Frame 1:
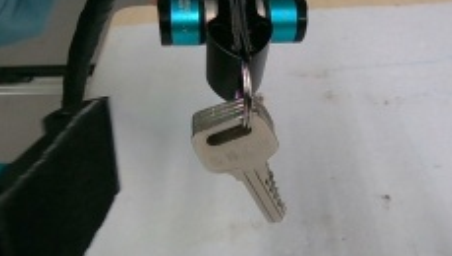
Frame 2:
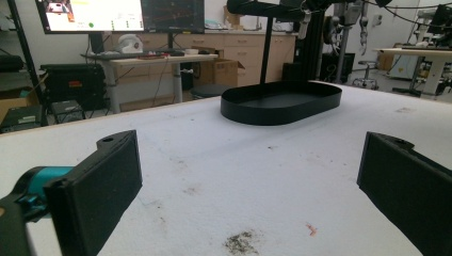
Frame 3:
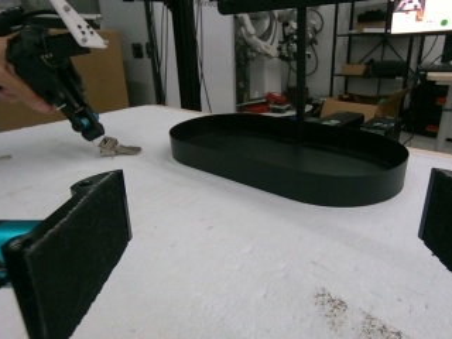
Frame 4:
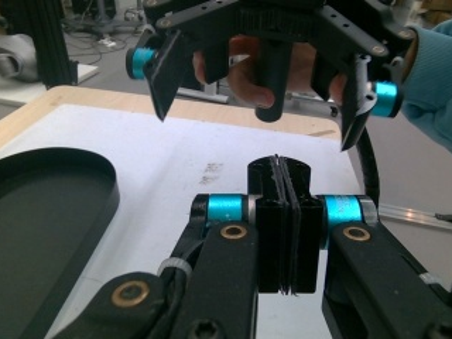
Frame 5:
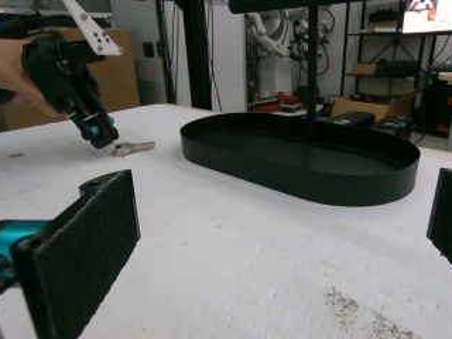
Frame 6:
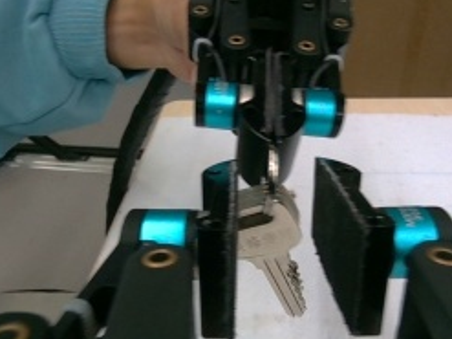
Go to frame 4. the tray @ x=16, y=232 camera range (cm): 33
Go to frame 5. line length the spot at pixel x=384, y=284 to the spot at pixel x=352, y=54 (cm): 347
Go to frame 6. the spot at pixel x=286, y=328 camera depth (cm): 29
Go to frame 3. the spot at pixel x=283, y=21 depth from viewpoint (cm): 295
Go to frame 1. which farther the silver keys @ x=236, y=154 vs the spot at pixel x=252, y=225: spot at pixel x=252, y=225
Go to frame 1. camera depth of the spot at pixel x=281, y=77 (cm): 44
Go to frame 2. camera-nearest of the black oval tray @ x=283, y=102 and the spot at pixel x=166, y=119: spot at pixel x=166, y=119
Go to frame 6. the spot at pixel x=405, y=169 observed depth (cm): 43
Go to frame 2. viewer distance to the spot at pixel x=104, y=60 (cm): 140
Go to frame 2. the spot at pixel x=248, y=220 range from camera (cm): 18
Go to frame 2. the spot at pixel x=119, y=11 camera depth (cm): 151
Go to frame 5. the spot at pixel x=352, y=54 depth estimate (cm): 315
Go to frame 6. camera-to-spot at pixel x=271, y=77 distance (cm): 13
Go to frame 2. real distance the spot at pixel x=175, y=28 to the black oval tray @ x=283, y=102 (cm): 150
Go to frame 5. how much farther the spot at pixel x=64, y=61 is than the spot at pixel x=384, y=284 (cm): 20
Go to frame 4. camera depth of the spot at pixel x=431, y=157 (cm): 175
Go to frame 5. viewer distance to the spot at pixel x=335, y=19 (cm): 309
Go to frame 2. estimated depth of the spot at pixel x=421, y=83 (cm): 407
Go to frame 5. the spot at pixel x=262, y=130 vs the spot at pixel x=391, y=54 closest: spot at pixel x=262, y=130
